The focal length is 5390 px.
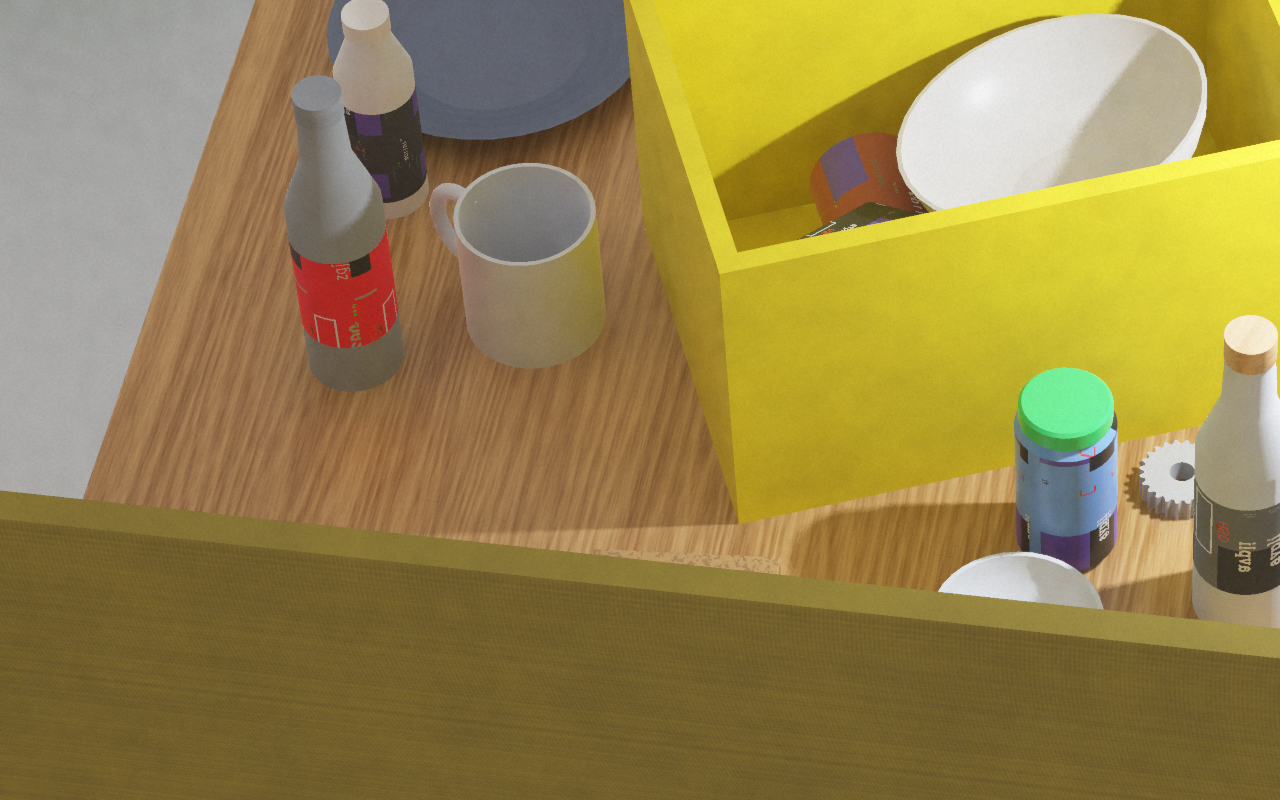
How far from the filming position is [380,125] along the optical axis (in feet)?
11.09

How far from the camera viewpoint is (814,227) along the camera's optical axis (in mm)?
3411

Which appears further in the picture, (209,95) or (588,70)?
(209,95)

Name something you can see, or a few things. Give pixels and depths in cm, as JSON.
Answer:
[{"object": "jar", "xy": [1066, 467], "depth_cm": 313.4}, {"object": "bottle", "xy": [1240, 485], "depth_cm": 306.8}]

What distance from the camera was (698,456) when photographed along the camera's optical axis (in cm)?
329.2

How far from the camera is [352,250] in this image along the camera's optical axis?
10.680 feet

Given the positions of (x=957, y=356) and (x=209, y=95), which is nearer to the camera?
(x=957, y=356)

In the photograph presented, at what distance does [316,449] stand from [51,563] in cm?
39.2

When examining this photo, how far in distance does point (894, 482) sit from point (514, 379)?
255 mm

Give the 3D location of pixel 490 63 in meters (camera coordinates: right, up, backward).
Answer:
(-0.098, 0.220, -3.528)

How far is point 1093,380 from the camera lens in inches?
123.83

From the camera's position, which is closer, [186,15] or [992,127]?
[992,127]

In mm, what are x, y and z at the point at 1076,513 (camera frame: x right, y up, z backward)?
(256, -67, -3165)

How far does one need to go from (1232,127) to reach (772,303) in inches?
16.11

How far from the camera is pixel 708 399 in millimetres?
3274

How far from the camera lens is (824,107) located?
3365 millimetres

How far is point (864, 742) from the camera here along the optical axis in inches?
115.22

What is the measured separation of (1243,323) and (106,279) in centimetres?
175.8
